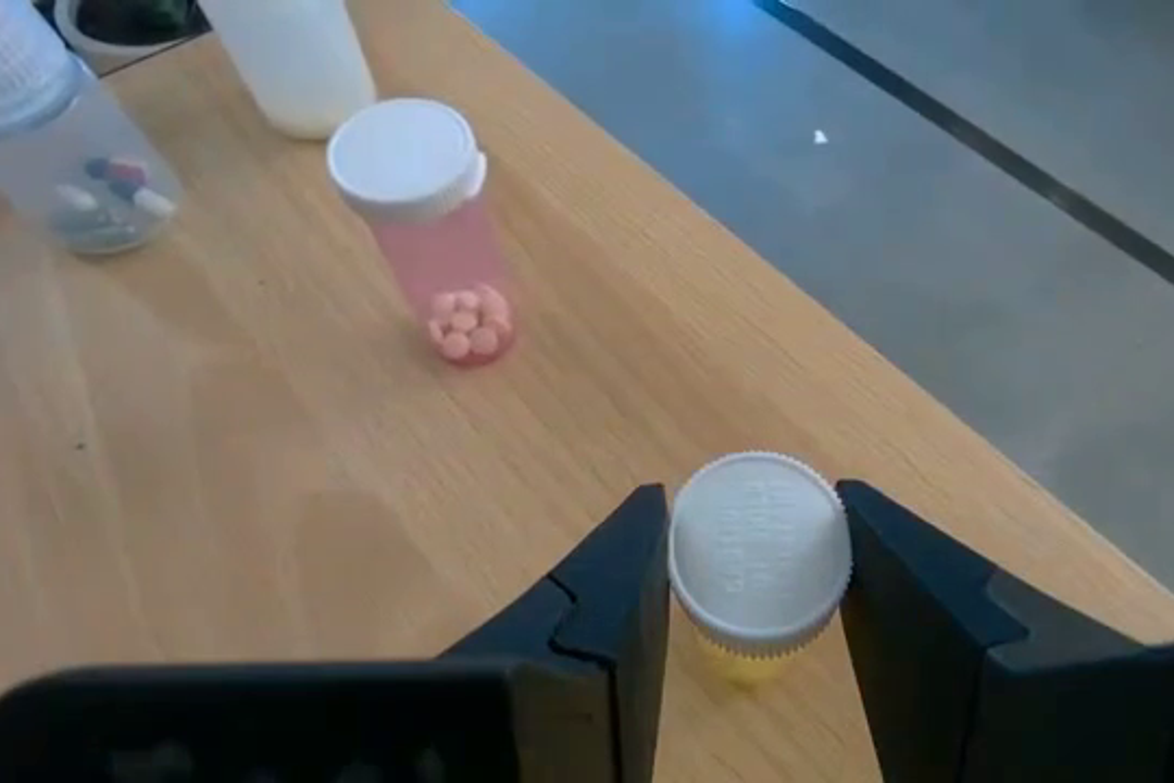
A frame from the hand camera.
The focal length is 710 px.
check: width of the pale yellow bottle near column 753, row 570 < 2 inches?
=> Yes
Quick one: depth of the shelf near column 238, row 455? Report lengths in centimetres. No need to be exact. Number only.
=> 17
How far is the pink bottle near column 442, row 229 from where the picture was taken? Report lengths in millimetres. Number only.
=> 132
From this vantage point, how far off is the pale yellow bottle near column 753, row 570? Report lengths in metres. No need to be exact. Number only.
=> 0.09
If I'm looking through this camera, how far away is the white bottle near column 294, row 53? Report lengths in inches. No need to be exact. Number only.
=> 7
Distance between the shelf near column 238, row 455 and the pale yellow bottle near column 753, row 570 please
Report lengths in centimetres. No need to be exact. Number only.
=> 14
